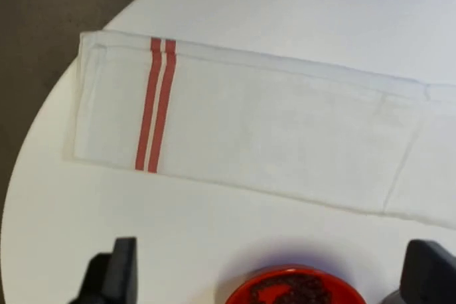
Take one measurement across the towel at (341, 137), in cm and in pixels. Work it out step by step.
Actual size ~ 14.4 cm
Edge pixels: (330, 206), (353, 69)
Size in pixels = sqrt((353 - 330)**2 + (206 - 69)**2) = 139 px
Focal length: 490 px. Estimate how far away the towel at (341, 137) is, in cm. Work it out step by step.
Depth = focal length * actual size / size in pixels = 490 * 14.4 / 139 = 50.8 cm
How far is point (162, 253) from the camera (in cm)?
58.4
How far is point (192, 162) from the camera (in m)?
0.526
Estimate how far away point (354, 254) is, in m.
0.556
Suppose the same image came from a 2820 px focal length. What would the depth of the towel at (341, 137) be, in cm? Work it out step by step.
Depth = focal length * actual size / size in pixels = 2820 * 14.4 / 139 = 292.1 cm
